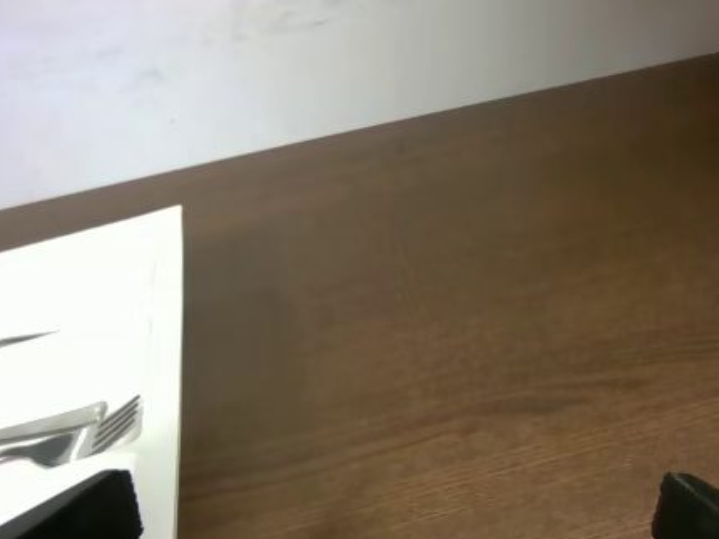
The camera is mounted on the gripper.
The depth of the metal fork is 30 centimeters.
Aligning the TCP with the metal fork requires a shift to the left.
